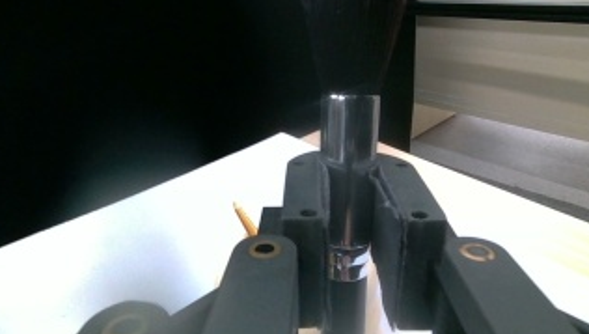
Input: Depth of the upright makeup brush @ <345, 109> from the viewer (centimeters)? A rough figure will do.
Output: 8 centimeters
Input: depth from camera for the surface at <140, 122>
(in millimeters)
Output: 1050 millimeters
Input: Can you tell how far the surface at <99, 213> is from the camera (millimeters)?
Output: 529 millimeters
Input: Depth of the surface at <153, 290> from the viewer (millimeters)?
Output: 387 millimeters
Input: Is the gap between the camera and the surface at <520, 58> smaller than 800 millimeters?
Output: no
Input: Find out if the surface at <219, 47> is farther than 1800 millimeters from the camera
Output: no
